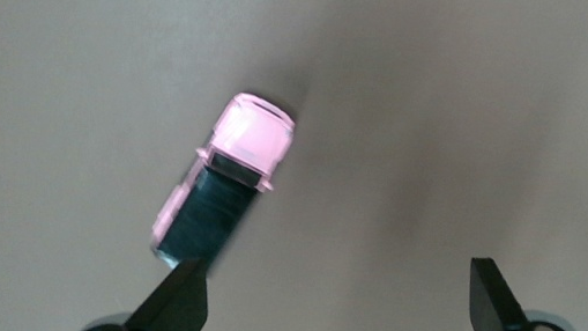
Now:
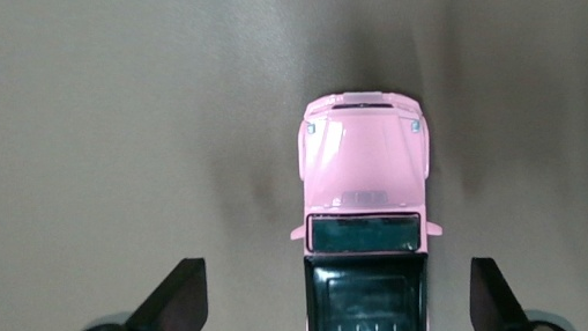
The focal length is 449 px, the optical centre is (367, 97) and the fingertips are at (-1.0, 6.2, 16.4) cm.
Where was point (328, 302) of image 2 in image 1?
[200, 189]
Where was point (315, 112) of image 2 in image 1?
[244, 100]
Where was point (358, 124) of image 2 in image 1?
[262, 118]
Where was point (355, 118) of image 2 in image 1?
[261, 114]
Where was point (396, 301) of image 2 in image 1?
[232, 205]
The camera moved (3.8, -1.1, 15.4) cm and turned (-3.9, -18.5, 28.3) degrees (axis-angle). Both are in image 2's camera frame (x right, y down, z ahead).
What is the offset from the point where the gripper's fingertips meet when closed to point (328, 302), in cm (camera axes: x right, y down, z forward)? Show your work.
Match in image 1: (200, 189)
Lens distortion: small
With the camera's turn undone = (200, 189) rotated by (3.9, 18.5, -28.3) degrees = (399, 185)
Shift in y = 185 - 302 = -117 px
Pixels from centre = 185 - 97 = 88 px
Depth = (focal length * move down - pixels from centre * move ahead) / shift = (449 * (-1.1) - 88 * 15.4) / (-117) = (-493.9 - 1355.2) / (-117) = -1849.1 / (-117) = 15.8 cm
Right of the camera = (x - centre x) * depth / focal length = (328 - 367) * 15.8 / 449 = -1.4 cm
Down from the camera = (y - centre y) * depth / focal length = (302 - 97) * 15.8 / 449 = 7.2 cm
From the fingertips = (right, down, depth) - fingertips = (-1.4, 7.2, 15.8) - (-1.0, 6.2, 16.4) = (-0.4, 1.0, -0.6) cm
Between the fingers? yes
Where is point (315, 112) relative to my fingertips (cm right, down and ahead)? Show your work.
Match in image 1: (244, 100)
Lens distortion: small
With the camera's turn undone = (244, 100) rotated by (3.9, 18.5, -28.3) degrees = (395, 92)
Shift in x = 395 - 315 = 80 px
Pixels from centre = 395 - 367 = 28 px
Depth = (focal length * move right - pixels from centre * move ahead) / shift = (449 * 3.8 - 28 * 15.4) / 80 = (1706.2 - 431.2) / 80 = 1275 / 80 = 15.9 cm
Right of the camera = (x - centre x) * depth / focal length = (315 - 367) * 15.9 / 449 = -1.8 cm
Down from the camera = (y - centre y) * depth / focal length = (112 - 97) * 15.9 / 449 = 0.5 cm
From the fingertips = (right, down, depth) - fingertips = (-1.8, 0.5, 15.9) - (-1.0, 6.2, 16.4) = (-0.8, -5.7, -0.5) cm
Between the fingers? no
